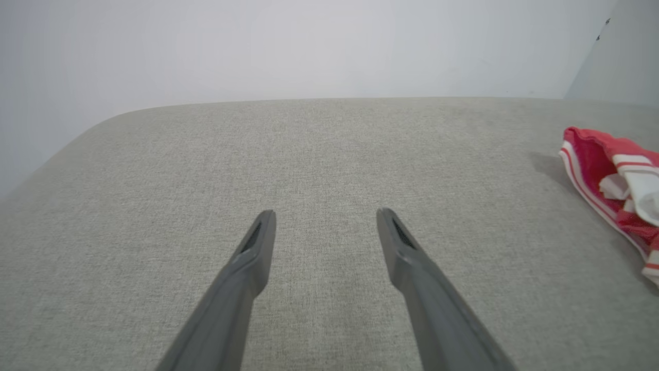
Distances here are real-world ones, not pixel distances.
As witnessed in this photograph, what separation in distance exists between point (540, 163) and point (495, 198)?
0.088 metres

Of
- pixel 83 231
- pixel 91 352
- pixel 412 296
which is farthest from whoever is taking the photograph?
pixel 83 231

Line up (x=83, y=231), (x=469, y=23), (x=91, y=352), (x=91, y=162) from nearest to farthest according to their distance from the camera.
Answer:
(x=91, y=352)
(x=83, y=231)
(x=91, y=162)
(x=469, y=23)

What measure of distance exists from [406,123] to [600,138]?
0.182 meters

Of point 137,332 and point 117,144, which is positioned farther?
point 117,144

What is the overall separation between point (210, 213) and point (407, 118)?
10.36 inches

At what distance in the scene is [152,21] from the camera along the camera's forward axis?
461 millimetres

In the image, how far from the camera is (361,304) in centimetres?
15.7

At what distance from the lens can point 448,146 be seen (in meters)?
0.277

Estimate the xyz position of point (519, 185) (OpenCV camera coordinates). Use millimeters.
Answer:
(177, 10, 229)

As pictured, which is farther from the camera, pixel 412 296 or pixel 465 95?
pixel 465 95

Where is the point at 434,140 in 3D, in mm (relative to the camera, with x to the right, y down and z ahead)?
(123, -40, 288)

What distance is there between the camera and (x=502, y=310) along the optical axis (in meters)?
0.154

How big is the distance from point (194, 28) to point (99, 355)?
52.4 centimetres

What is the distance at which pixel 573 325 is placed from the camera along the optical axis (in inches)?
5.78

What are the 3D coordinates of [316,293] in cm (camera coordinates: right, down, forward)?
(-0.7, 7.7, 16.3)

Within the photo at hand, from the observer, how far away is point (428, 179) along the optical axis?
0.236 metres

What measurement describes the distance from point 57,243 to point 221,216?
13.7cm

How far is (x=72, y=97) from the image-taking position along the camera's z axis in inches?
20.74

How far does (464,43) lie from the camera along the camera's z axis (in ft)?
1.774

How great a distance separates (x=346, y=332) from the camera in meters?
0.147

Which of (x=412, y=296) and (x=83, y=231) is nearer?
(x=412, y=296)

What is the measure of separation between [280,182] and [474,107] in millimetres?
310
